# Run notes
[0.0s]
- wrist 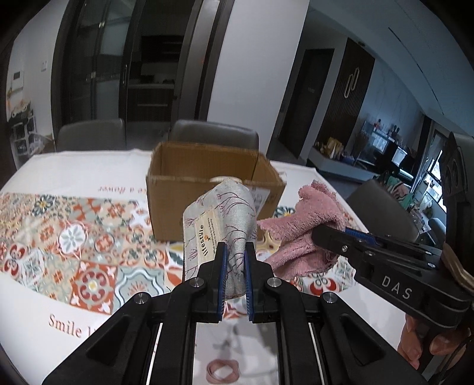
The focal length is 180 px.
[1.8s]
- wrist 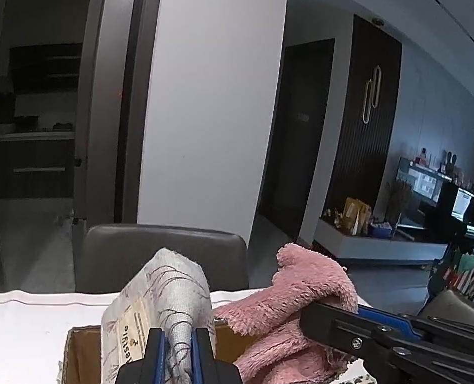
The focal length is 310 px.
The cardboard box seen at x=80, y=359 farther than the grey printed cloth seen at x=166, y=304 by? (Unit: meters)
0.13 metres
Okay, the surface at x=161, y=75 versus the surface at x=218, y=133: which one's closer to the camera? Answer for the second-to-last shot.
the surface at x=218, y=133
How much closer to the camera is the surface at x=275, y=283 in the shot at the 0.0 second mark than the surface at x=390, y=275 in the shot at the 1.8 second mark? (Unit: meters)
2.66 metres
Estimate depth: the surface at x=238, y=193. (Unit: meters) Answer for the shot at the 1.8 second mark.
1.51 metres
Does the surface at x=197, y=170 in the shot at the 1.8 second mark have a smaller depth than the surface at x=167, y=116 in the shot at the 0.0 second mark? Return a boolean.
true
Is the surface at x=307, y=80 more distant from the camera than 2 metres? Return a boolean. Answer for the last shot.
true
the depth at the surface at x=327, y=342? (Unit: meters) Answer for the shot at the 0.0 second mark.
0.05 metres
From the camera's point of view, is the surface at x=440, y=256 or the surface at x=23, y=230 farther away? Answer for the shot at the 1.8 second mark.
the surface at x=440, y=256
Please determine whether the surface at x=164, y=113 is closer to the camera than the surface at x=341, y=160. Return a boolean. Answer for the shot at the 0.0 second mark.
false
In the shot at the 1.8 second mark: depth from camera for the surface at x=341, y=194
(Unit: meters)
2.74 metres
